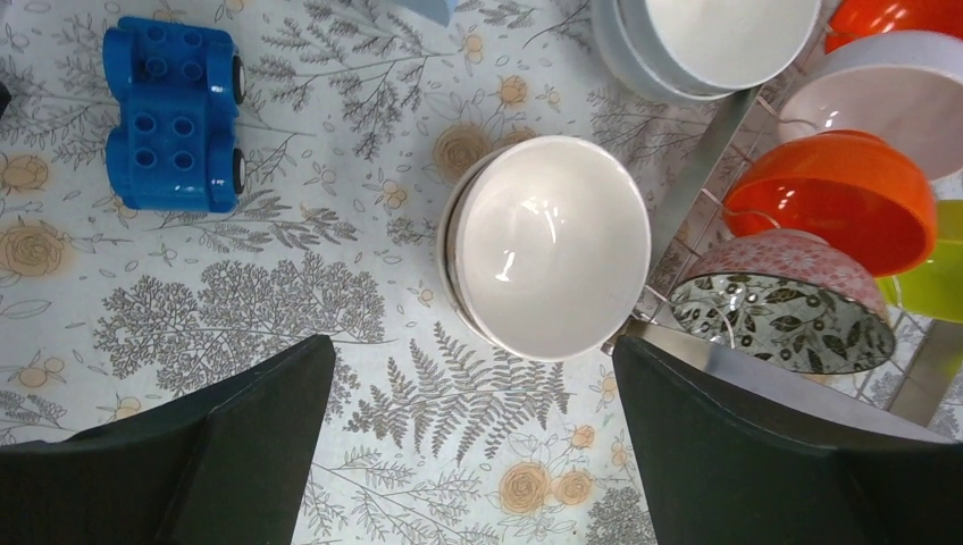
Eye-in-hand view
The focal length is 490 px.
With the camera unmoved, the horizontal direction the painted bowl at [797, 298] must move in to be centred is left.
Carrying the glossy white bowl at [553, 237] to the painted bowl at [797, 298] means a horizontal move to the right in the frame.
